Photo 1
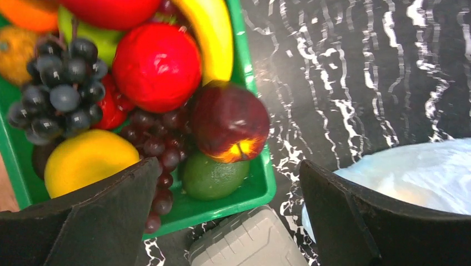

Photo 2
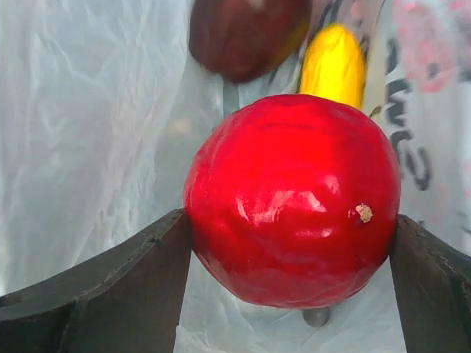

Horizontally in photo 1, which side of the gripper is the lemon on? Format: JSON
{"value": "left"}
